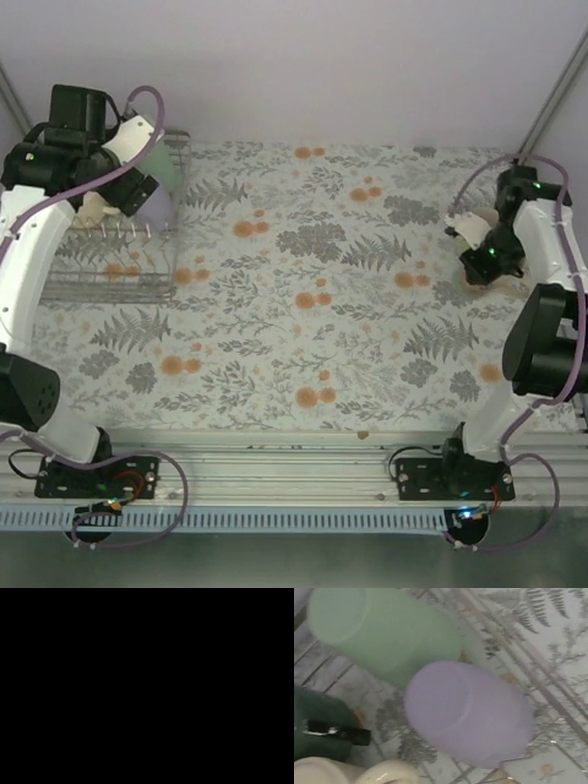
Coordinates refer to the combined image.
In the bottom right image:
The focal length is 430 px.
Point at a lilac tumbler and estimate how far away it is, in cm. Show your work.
Position in the image: (469, 712)
Edges: (446, 753), (492, 673)
Span in pixels = √((492 − 446)² + (753 − 673)²) = 92 px
Real span ≈ 6.6 cm
Distance from the camera = focal length × real span ÷ span in pixels = 430 × 6.6 ÷ 92 = 30.8 cm
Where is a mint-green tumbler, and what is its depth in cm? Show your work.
Position in the image: (380, 628)
Edges: (365, 669), (404, 592)
Span in pixels = √((404 − 365)² + (669 − 592)²) = 86 px
Real span ≈ 6.9 cm
Distance from the camera = focal length × real span ÷ span in pixels = 430 × 6.9 ÷ 86 = 34.5 cm
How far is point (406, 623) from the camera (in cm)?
33.7
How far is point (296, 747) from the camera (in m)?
0.39
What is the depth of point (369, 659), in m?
0.34
